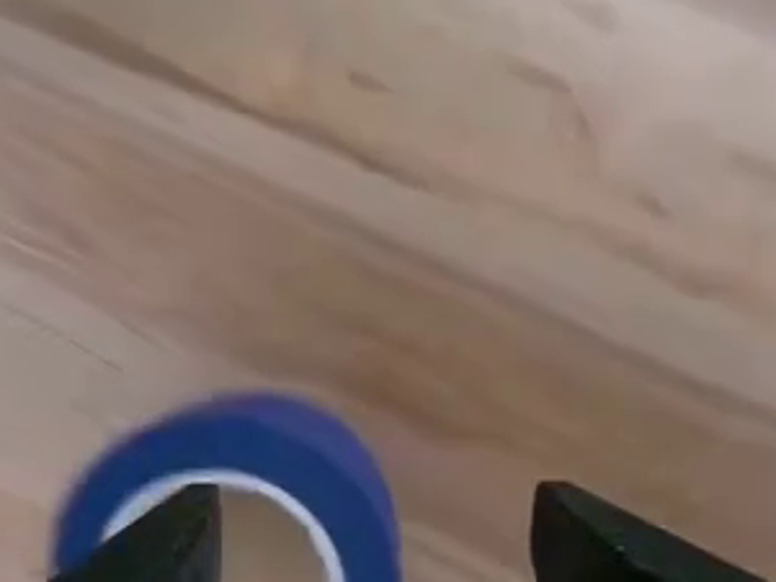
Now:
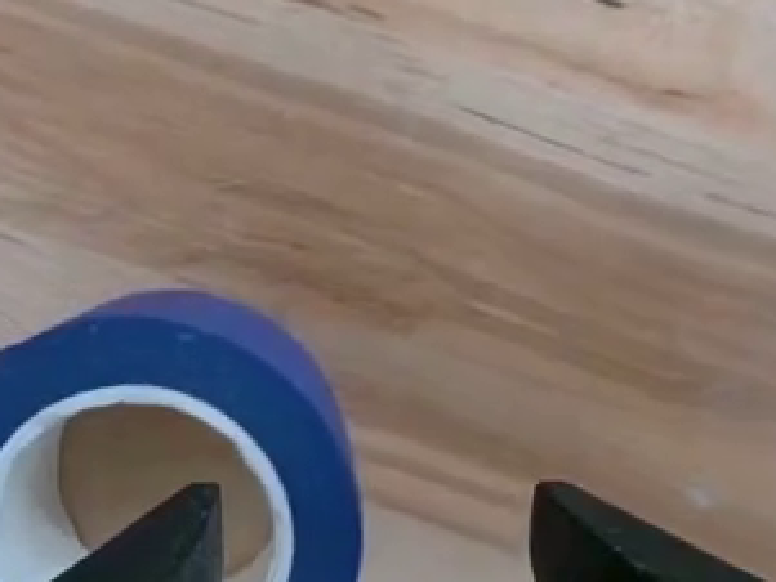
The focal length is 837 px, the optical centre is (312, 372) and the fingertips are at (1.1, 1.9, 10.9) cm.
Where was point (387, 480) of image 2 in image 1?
[426, 568]
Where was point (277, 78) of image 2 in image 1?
[382, 239]
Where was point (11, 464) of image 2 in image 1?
[128, 521]
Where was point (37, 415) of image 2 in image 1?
[149, 484]
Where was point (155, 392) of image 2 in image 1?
[247, 478]
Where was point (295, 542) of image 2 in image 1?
out of view
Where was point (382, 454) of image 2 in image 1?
[425, 547]
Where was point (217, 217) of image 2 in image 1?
[317, 341]
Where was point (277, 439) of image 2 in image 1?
[342, 527]
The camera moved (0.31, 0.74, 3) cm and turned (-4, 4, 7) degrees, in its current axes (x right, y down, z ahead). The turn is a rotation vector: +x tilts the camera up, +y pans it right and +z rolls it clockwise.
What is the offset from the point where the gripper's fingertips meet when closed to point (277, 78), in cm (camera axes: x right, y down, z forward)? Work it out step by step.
Same point in image 1: (382, 239)
Lens distortion: small
Corrected for the turn = (382, 239) rotated by (4, -4, -7) degrees = (304, 175)
Parallax in y = 175 - 78 = 97 px
Pixels from centre = 175 - 372 = -197 px
Depth = (focal length * move down - pixels from centre * move ahead) / parallax = (837 * 0.74 - (-197) * 3) / 97 = (619.38 - (-591)) / 97 = 1210.38 / 97 = 12.5 cm
Right of the camera = (x - centre x) * depth / focal length = (277 - 312) * 12.5 / 837 = -0.5 cm
Down from the camera = (y - centre y) * depth / focal length = (78 - 372) * 12.5 / 837 = -4.4 cm
From the fingertips = (right, down, depth) - fingertips = (-0.5, -4.4, 12.5) - (1.1, 1.9, 10.9) = (-1.6, -6.3, 1.6) cm
If I closed now, would that point be between the fingertips? no
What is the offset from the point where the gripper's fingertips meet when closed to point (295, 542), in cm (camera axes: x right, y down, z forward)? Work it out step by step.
Same point in image 1: out of view, so can't triangulate
Estimated depth ~ 11.4 cm
Right of the camera = (x - centre x) * depth / focal length = (295 - 312) * 11.4 / 837 = -0.2 cm
Down from the camera = (y - centre y) * depth / focal length = (542 - 372) * 11.4 / 837 = 2.3 cm
From the fingertips = (right, down, depth) - fingertips = (-0.2, 2.3, 11.4) - (1.1, 1.9, 10.9) = (-1.3, 0.4, 0.5) cm
If I closed now, would that point be between the fingertips? yes
